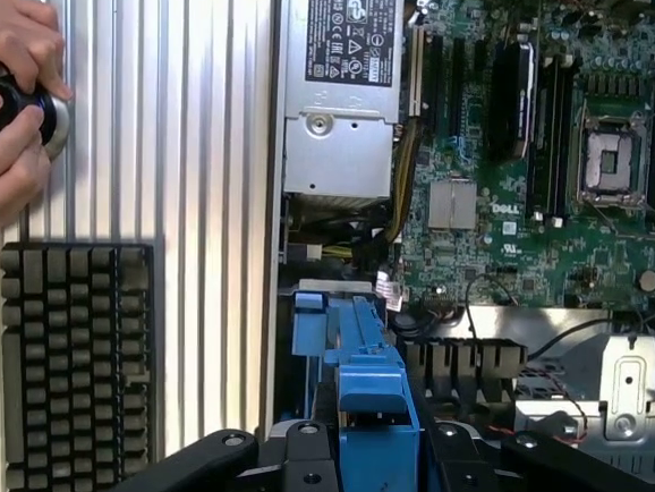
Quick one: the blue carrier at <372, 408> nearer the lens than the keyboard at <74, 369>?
yes
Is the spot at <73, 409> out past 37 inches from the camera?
no
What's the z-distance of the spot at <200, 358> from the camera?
431 millimetres
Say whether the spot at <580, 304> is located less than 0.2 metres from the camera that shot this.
no
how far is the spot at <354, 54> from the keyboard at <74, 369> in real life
350 millimetres
